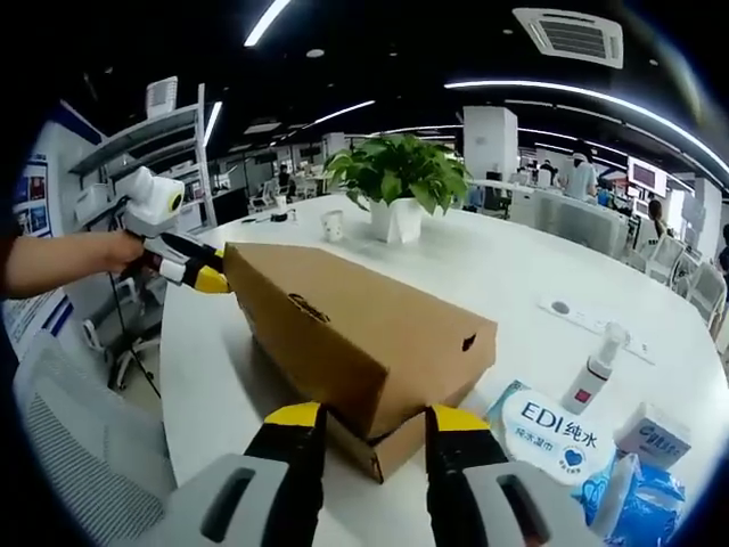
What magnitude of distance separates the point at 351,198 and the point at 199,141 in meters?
1.776

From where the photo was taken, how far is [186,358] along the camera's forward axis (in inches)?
11.29

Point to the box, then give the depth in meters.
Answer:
(353, 331), 0.108 meters

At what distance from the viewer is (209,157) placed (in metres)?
4.648

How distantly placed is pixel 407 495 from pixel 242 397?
0.212 m

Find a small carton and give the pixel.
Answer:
(655, 440)

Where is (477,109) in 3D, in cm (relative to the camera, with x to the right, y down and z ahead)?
(231.9, -421.1, 394.5)

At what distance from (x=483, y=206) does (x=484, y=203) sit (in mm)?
73

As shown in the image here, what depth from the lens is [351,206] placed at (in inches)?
47.02

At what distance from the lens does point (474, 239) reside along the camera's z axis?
2.192 ft

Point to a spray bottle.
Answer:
(595, 369)

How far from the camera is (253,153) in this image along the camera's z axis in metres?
5.202

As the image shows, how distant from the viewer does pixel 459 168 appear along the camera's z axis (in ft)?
1.757

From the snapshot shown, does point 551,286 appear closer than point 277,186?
Yes

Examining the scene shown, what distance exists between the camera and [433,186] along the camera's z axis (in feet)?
1.810

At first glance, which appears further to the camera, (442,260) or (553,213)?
(553,213)

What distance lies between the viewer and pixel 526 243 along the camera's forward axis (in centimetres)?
65.6

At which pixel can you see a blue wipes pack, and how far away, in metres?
[558, 426], 0.121 metres

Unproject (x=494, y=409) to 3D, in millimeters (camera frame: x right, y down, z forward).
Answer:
(97, 95, 163)

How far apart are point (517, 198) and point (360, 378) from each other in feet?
10.525

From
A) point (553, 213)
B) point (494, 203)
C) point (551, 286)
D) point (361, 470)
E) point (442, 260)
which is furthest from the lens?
point (494, 203)
